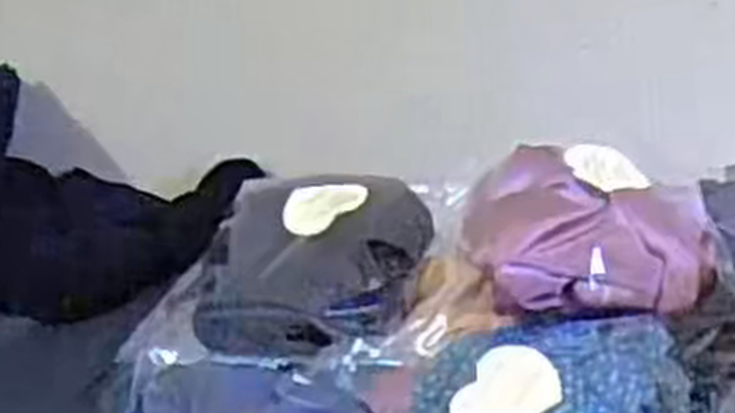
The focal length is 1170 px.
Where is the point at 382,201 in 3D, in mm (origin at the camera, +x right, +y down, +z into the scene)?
(8, -3, 622)

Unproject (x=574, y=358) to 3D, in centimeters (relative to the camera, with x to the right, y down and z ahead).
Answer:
(8.5, 6.2, 47.5)

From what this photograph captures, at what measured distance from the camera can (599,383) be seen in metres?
0.457

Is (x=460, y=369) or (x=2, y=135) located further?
(x=2, y=135)

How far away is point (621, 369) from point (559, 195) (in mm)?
108

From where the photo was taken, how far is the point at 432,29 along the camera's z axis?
2.436 ft

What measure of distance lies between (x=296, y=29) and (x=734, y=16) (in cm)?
28.1

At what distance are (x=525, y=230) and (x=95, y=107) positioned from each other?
0.412 meters

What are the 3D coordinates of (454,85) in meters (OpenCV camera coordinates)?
(0.056, -0.078, 0.748)

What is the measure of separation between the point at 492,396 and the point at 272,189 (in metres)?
0.228

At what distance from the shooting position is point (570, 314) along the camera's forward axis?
51.6 cm

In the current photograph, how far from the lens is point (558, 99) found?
742 millimetres

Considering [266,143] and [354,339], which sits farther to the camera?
[266,143]

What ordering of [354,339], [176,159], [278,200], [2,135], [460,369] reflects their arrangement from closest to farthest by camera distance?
[460,369], [354,339], [278,200], [2,135], [176,159]

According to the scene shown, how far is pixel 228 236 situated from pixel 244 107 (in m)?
0.181

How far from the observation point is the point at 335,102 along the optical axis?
2.557 ft

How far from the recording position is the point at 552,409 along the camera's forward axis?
0.453 metres

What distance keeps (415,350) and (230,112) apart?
31.1 centimetres

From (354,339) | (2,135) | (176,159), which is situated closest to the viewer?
(354,339)

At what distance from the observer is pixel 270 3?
775 mm

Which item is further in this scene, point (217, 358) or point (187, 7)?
point (187, 7)

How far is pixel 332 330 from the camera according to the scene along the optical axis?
563 mm

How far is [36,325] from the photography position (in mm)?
729
